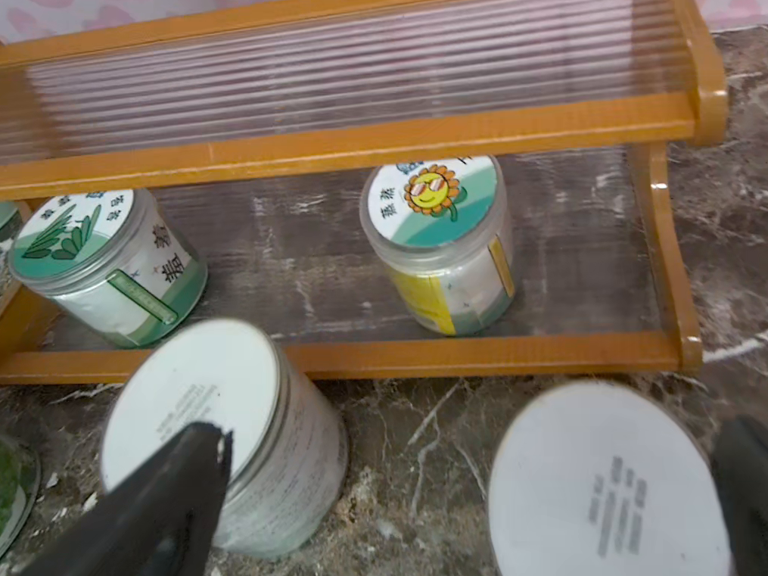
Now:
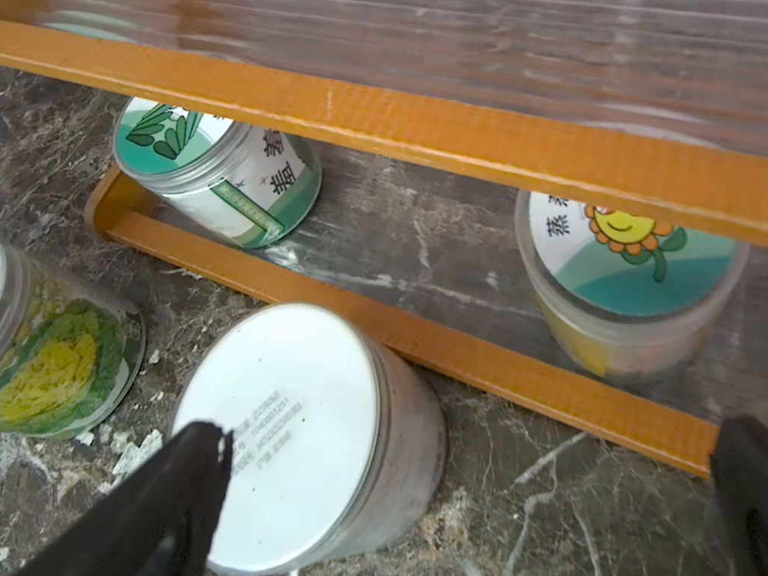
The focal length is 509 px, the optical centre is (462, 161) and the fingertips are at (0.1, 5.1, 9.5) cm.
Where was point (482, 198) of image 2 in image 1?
[350, 248]
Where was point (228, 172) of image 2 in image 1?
[123, 263]
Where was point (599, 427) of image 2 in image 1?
[458, 365]
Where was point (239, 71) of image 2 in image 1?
[134, 154]
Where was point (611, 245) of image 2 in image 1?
[423, 211]
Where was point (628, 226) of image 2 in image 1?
[432, 198]
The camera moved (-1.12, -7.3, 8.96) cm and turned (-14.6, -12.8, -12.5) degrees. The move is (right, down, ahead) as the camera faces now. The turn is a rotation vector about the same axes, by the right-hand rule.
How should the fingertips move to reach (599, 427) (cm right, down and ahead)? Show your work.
In image 1: (458, 365)
Lens distortion: small
With the camera's turn undone = (458, 365) rotated by (14.6, 12.8, 12.5) degrees = (541, 235)
Parallax in y = 235 - 427 = -192 px
Pixels from centre = 235 - 161 = 74 px
Depth = (focal length * move down - pixels from centre * move ahead) / parallax = (509 * (-7.3) - 74 * 8.96) / (-192) = (-3715.7 - 663.04) / (-192) = -4378.74 / (-192) = 22.8 cm
Right of the camera ≈ 6.1 cm
Down from the camera ≈ 11.1 cm
Offset = (right, down, depth) - fingertips = (6.1, 11.1, 22.8) - (0.1, 5.1, 9.5) = (6.0, 6.0, 13.3) cm
Between the fingers? no
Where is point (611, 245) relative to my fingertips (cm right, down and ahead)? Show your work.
In image 1: (423, 211)
Lens distortion: small
With the camera's turn undone = (423, 211) rotated by (14.6, 12.8, 12.5) degrees = (542, 84)
Parallax in y = 84 - 245 = -161 px
Pixels from centre = 84 - 161 = -77 px
Depth = (focal length * move down - pixels from centre * move ahead) / parallax = (509 * (-7.3) - (-77) * 8.96) / (-161) = (-3715.7 - (-689.92)) / (-161) = -3025.78 / (-161) = 18.8 cm
Right of the camera ≈ 5.5 cm
Down from the camera ≈ 2.9 cm
Offset = (right, down, depth) - fingertips = (5.5, 2.9, 18.8) - (0.1, 5.1, 9.5) = (5.4, -2.2, 9.3) cm
Between the fingers? no
